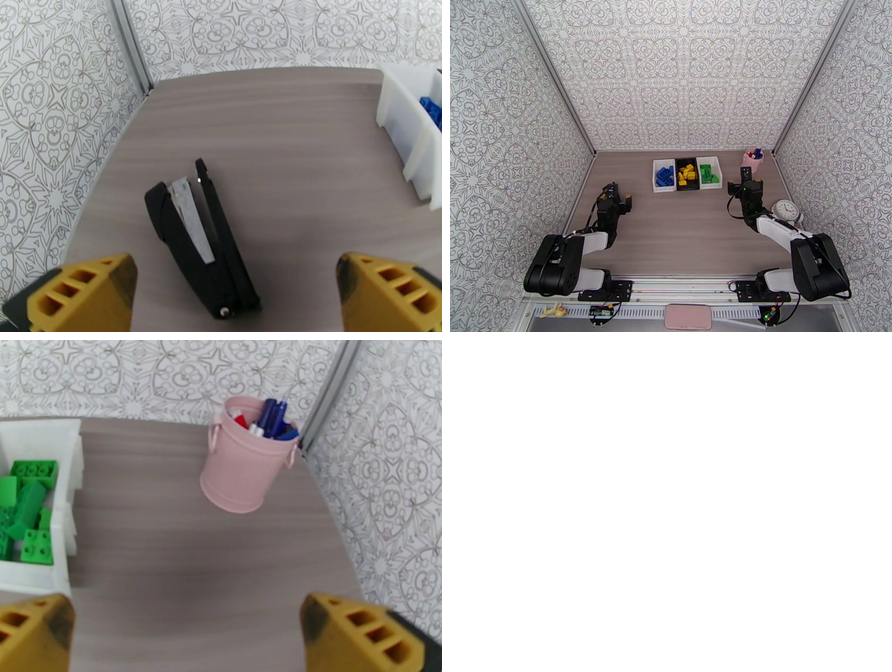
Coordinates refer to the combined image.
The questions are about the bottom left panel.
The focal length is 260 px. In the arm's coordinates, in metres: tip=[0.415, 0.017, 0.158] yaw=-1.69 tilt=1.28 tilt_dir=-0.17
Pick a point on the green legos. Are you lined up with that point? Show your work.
Green legos: pixel (18, 516)
Where the gripper would land if lowered straight down: (166, 657)
Gap right in the image ≈ -0.156 m
Gap up in the image ≈ 0.099 m
Image right, in the arm's axes = (cos(yaw), sin(yaw)) = (cos(-1.69), sin(-1.69)) = (-0.119, -0.993)
Image up, in the arm's axes = (-sin(yaw), cos(yaw)) = (0.993, -0.119)
Move = gap right * image right + gap up * image up = -0.156 * (-0.119, -0.993) + 0.099 * (0.993, -0.119) = (0.117, 0.143) m
Target = tip + move = (0.415, 0.017) + (0.117, 0.143) = (0.532, 0.160) m
Length of the move = sqrt(0.117^2 + 0.143^2) = 0.185 m
Lined up (within 0.02 m)? 0.185 >= 0.02, so no
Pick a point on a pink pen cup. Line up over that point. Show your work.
Pink pen cup: pixel (246, 464)
Where the gripper would land if lowered straight down: (166, 657)
Gap right in the image ≈ 0.070 m
Gap up in the image ≈ 0.181 m
Image right, in the arm's axes = (cos(yaw), sin(yaw)) = (cos(-1.69), sin(-1.69)) = (-0.119, -0.993)
Image up, in the arm's axes = (-sin(yaw), cos(yaw)) = (0.993, -0.119)
Move = gap right * image right + gap up * image up = 0.070 * (-0.119, -0.993) + 0.181 * (0.993, -0.119) = (0.171, -0.091) m
Target = tip + move = (0.415, 0.017) + (0.171, -0.091) = (0.586, -0.074) m
Length of the move = sqrt(0.171^2 + (-0.091)^2) = 0.194 m
Lined up before the move (within 0.02 m)? 0.194 >= 0.02, so no
